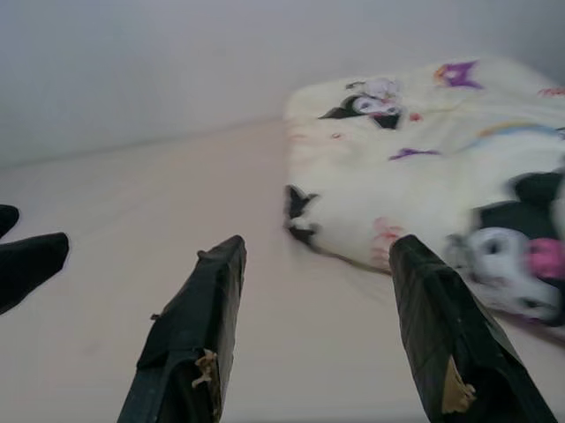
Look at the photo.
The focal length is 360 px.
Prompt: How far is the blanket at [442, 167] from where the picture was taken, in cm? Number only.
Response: 51.5

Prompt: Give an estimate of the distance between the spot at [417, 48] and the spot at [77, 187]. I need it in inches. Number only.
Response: 39.3

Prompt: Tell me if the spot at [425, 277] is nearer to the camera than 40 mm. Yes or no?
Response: no

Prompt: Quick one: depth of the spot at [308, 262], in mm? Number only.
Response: 583

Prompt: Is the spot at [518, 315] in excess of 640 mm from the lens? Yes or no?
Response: no

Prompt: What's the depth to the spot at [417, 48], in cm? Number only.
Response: 94.3

